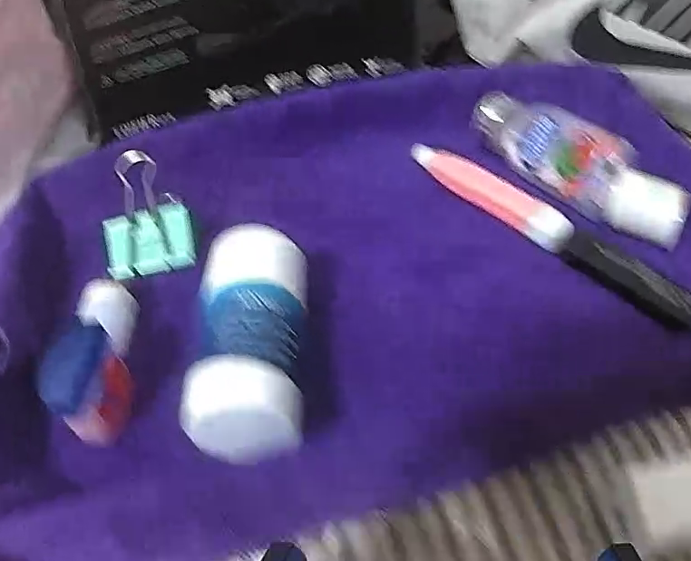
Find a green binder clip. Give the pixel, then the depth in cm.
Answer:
[150, 234], 24.5 cm

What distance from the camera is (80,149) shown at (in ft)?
1.077

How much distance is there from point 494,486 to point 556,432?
0.088 feet

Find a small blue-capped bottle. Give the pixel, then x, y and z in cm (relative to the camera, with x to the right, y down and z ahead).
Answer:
[92, 364], at (-8.7, 2.4, 17.7)

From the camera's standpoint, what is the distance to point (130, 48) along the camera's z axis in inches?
11.87

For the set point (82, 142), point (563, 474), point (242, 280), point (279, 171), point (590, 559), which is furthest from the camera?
point (82, 142)

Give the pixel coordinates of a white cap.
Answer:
[650, 208]

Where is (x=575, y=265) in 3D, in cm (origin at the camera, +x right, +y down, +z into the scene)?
(9.4, -0.9, 21.8)

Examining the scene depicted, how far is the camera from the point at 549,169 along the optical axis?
243 millimetres

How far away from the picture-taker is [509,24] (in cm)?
31.6

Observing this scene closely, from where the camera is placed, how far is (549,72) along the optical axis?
0.291m

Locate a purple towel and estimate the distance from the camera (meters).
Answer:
(423, 324), 0.207 meters

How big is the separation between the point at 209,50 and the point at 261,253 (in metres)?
0.189

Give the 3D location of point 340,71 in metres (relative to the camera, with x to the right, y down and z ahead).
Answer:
(-0.008, -0.137, 0.347)

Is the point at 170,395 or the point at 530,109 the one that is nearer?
the point at 170,395

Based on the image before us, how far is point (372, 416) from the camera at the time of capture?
181mm

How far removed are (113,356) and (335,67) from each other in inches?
9.22

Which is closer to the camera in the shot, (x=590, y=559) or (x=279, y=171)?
(x=590, y=559)

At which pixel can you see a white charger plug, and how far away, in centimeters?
(674, 500), 12.7 centimeters

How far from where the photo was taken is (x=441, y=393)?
0.605ft

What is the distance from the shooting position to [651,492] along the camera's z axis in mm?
129

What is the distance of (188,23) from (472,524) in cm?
30.5
